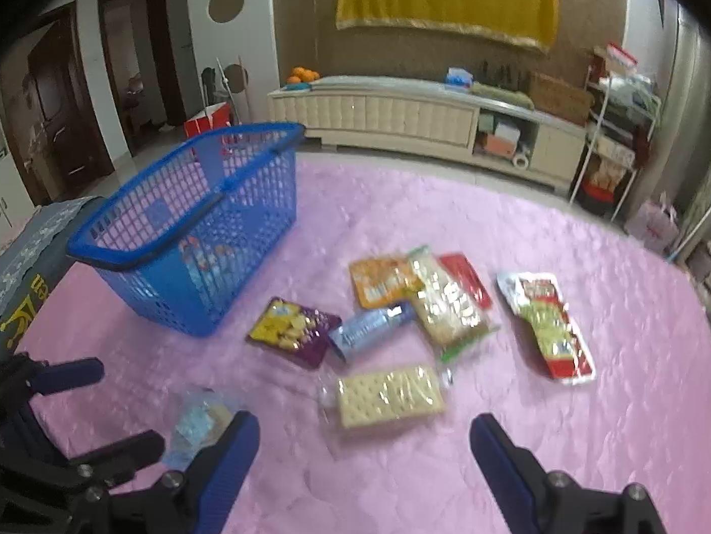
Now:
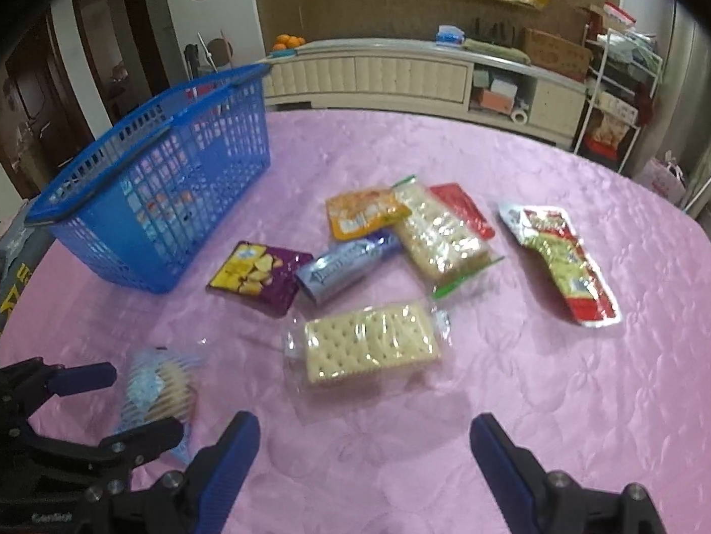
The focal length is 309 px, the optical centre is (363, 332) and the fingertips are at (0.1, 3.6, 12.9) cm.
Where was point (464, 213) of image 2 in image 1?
[468, 284]
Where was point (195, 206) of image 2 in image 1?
[235, 261]
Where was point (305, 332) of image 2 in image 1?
[339, 387]
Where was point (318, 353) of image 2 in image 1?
[350, 404]
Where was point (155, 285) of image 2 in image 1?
[196, 330]
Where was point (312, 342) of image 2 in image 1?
[345, 396]
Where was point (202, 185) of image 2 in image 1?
[240, 241]
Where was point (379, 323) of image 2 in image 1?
[397, 381]
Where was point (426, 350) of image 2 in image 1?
[433, 404]
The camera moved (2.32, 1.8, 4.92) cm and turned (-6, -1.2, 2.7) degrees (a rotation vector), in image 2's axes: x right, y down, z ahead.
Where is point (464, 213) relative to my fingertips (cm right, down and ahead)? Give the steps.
In image 1: (468, 284)
Lens distortion: too large to triangulate
Depth ≈ 24.4 cm
Right of the camera ≈ 8.8 cm
Down from the camera ≈ -10.3 cm
From the fingertips = (right, down, depth) − fingertips = (8.8, -10.3, 24.4) − (0.1, 3.6, 12.9) = (8.7, -13.9, 11.5) cm
Would closing now pinch that exact spot? no
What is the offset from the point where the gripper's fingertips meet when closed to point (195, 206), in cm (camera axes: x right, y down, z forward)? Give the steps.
In image 1: (235, 261)
Lens distortion: too large to triangulate
Depth ≈ 22.0 cm
Right of the camera ≈ -14.4 cm
Down from the camera ≈ -10.8 cm
From the fingertips = (right, down, depth) − fingertips = (-14.4, -10.8, 22.0) − (0.1, 3.6, 12.9) = (-14.5, -14.4, 9.1) cm
Would closing now pinch that exact spot? no
